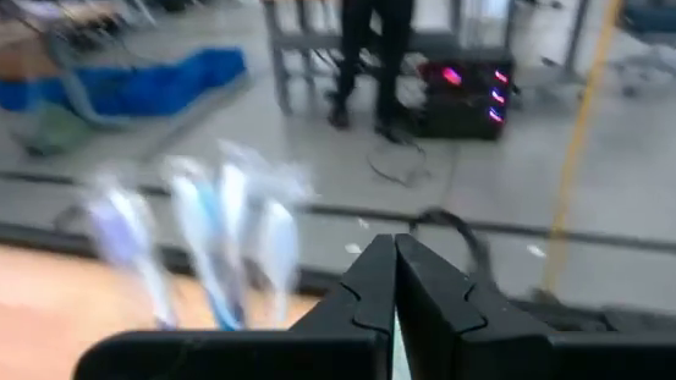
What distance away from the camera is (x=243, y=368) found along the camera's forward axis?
0.036 metres

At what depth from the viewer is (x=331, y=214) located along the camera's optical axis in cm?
184.1

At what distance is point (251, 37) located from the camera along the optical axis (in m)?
4.538

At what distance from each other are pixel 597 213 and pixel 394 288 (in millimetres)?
2016

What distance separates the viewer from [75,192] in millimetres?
2160

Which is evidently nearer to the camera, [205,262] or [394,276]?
[394,276]

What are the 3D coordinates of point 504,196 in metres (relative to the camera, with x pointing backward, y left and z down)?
(-1.861, -0.797, 0.029)

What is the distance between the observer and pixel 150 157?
95.61 inches

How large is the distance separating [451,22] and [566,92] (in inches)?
44.64

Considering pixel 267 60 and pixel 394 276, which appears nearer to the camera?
pixel 394 276

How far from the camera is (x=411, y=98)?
2.564 metres

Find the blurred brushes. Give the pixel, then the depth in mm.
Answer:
(229, 247), 197 mm

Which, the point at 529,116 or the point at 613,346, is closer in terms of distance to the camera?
the point at 613,346

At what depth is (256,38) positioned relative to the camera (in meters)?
4.481

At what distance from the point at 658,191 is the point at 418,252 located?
7.518 ft

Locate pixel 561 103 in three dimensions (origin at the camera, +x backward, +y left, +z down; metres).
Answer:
(-2.669, -1.560, -0.605)

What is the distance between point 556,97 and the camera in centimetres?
276.9

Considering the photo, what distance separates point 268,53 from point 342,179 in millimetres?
2509
